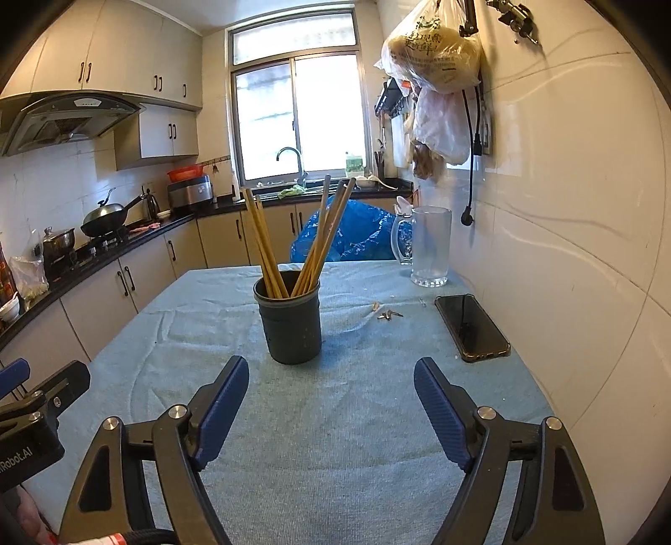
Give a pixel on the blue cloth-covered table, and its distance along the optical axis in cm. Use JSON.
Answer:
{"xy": [336, 419], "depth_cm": 24.2}

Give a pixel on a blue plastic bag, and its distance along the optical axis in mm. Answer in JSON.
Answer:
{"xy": [357, 231], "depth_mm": 881}

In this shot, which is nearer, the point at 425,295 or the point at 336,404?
the point at 336,404

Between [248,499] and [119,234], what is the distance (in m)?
1.525

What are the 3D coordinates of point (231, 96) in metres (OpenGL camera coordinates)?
(-0.865, 1.690, -1.649)

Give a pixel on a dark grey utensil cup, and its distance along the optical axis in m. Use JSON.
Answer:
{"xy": [292, 323], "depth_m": 0.293}

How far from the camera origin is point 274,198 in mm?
1521

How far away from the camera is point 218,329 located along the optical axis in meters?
0.402

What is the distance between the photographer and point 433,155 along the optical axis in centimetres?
82.4

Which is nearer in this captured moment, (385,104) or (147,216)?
(385,104)

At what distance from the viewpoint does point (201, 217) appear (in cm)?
154.8

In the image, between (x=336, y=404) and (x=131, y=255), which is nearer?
(x=336, y=404)

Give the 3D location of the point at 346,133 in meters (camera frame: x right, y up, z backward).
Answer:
(0.127, 1.263, -1.804)

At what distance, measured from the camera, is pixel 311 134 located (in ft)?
5.987

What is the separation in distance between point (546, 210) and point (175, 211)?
1977 mm

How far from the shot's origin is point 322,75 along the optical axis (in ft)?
5.165

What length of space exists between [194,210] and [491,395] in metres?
1.858

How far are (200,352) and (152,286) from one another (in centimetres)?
111.7

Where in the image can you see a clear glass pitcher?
[428, 247]

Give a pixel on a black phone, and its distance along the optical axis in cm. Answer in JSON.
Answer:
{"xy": [472, 327], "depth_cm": 34.4}

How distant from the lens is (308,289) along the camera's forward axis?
0.320m

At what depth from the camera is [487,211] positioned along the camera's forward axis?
1.784 ft
